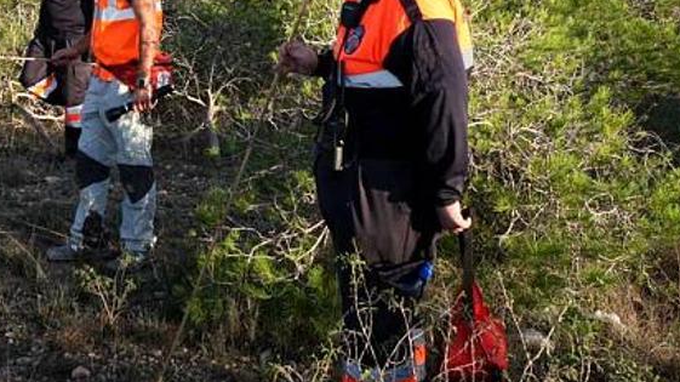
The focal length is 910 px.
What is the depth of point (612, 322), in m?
4.121
